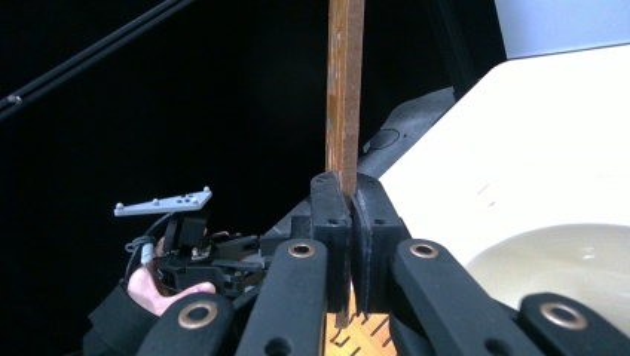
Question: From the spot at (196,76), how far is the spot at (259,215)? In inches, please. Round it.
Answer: They're about 23 in apart.

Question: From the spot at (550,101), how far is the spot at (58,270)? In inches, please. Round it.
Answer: They're about 53 in apart.

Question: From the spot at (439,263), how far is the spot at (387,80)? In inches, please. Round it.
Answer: They're about 64 in apart.

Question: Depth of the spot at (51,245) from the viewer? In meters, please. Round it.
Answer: That's 1.00 m.

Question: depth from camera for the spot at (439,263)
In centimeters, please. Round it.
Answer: 7 cm.

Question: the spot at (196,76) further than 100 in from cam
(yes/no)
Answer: No.

